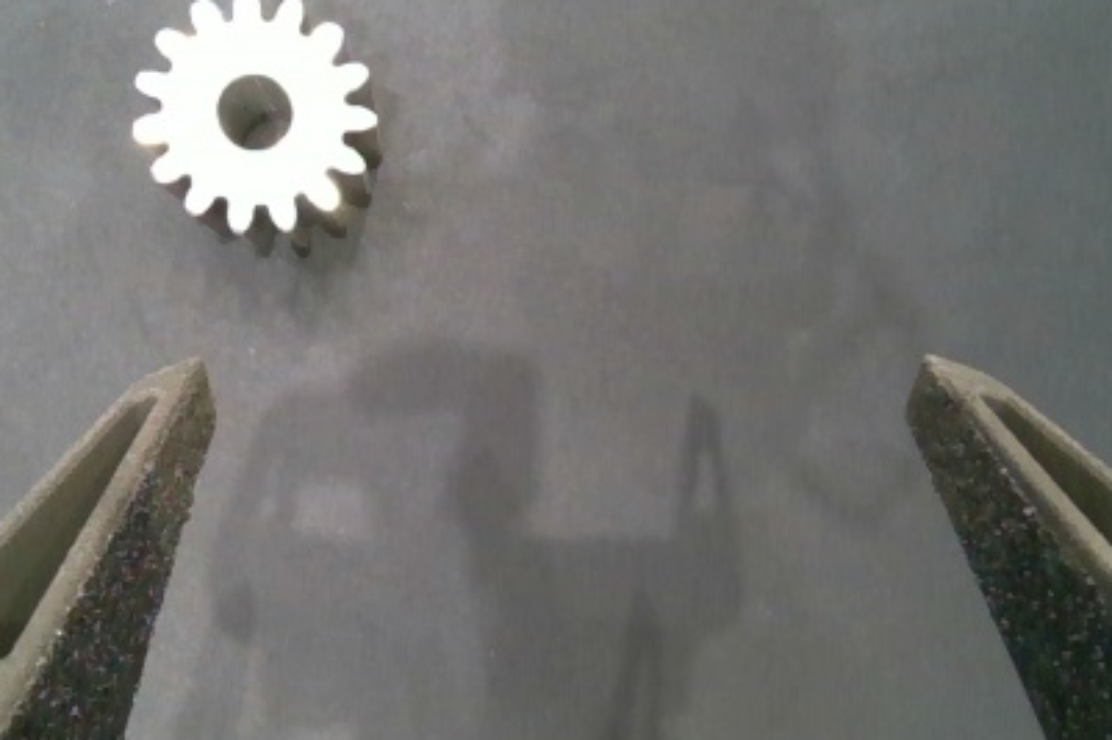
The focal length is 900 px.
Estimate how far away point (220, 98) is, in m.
0.19
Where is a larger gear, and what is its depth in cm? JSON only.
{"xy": [253, 123], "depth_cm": 20.6}
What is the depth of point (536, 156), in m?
0.23
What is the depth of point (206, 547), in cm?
22.3
